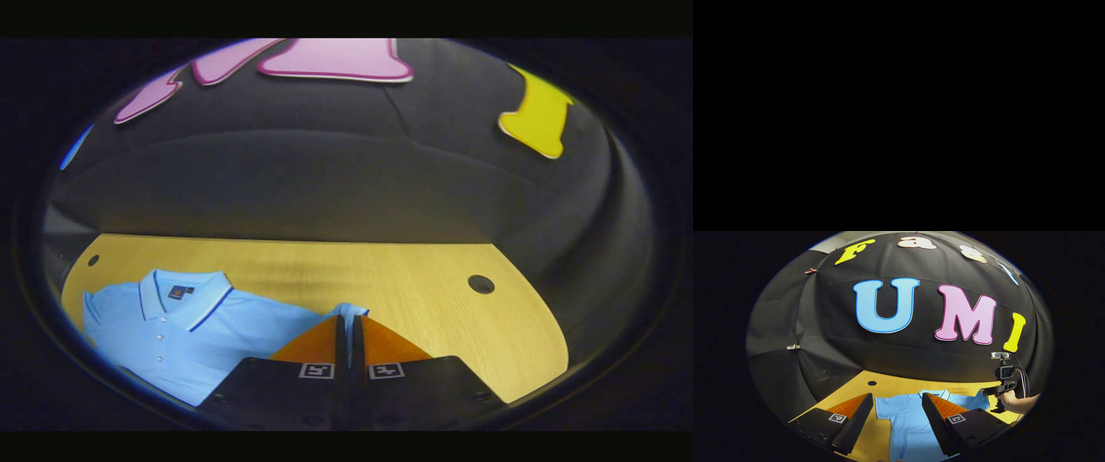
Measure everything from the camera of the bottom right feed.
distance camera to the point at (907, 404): 0.406 m
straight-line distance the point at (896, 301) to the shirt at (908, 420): 0.578 m
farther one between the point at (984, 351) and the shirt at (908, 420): The point at (984, 351)
